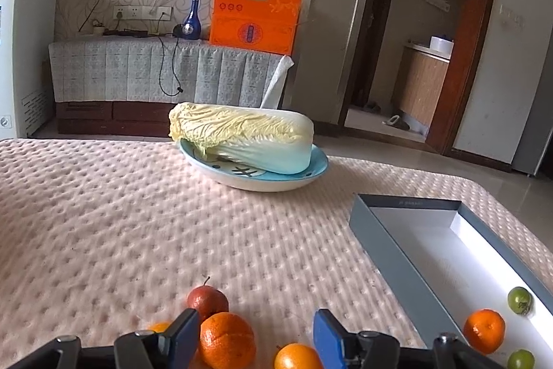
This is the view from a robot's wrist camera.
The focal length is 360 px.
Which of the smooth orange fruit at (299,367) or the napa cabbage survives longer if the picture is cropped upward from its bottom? The napa cabbage
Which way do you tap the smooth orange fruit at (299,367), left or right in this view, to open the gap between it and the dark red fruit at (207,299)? Right
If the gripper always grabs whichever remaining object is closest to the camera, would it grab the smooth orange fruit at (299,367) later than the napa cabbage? No
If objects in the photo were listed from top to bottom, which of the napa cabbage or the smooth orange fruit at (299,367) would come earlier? The napa cabbage
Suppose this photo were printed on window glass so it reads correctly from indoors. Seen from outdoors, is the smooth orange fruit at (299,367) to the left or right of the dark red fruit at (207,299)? Left
